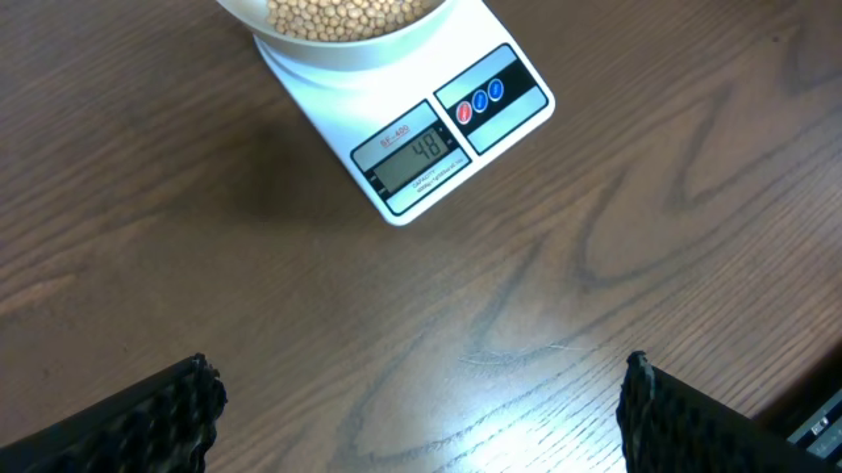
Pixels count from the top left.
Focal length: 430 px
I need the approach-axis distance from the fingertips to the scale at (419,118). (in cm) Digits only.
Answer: 23.3
